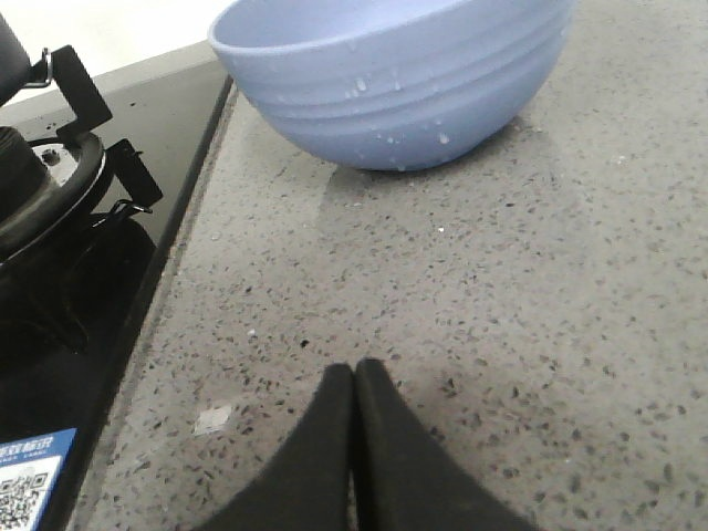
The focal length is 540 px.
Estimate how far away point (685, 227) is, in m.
0.17
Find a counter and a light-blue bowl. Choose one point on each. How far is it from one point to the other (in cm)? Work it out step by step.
Counter: pixel (498, 288), depth ≈ 16.8 cm
Light-blue bowl: pixel (397, 76), depth ≈ 15.9 cm
Gap in the image plane ≈ 7.0 cm
Depth gap = 16.8 - 15.9 = 0.9 cm
Total distance = √(gap in the image plane² + depth gap²) = √(7.0² + 0.9²) = 7.1 cm
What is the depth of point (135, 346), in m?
0.20
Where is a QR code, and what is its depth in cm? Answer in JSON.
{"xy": [28, 476], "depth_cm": 15.6}
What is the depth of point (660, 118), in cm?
21.2
